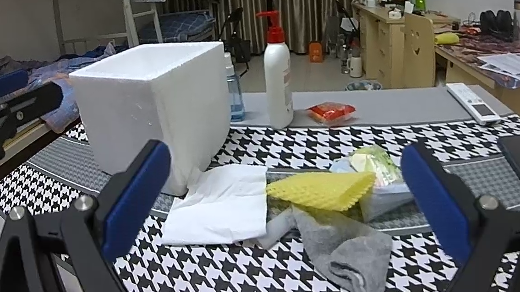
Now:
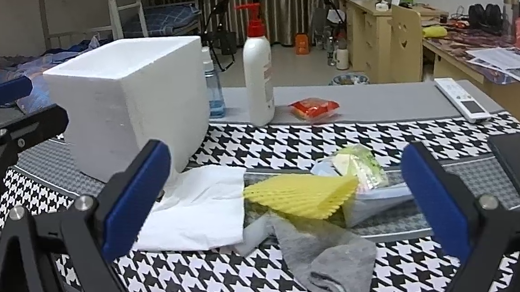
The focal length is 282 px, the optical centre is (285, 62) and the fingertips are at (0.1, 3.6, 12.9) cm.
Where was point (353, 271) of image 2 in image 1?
[371, 260]
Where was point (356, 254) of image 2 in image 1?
[373, 245]
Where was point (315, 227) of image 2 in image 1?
[335, 220]
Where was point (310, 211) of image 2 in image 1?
[330, 203]
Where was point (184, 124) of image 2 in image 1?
[207, 126]
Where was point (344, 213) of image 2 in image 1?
[362, 207]
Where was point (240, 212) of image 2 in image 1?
[263, 207]
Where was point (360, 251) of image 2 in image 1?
[377, 242]
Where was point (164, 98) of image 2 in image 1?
[189, 100]
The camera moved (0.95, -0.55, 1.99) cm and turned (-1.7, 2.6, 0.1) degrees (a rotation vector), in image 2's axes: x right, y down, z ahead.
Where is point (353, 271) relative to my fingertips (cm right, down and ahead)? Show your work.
Match in image 1: (371, 260)
Lens distortion: too large to triangulate
Depth by eye ~ 17.7 cm
Right of the camera ~ 5.5 cm
Down from the camera ~ 16.9 cm
From the fingertips = (right, down, depth) - fingertips = (5.5, 16.9, 17.7) - (0.1, 3.6, 12.9) = (5.4, 13.3, 4.8) cm
Between the fingers? no
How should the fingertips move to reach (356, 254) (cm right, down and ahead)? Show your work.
Match in image 1: (373, 245)
Lens distortion: too large to triangulate
Depth by eye ~ 19.5 cm
Right of the camera ~ 6.2 cm
Down from the camera ~ 16.5 cm
From the fingertips = (right, down, depth) - fingertips = (6.2, 16.5, 19.5) - (0.1, 3.6, 12.9) = (6.1, 12.9, 6.6) cm
Between the fingers? no
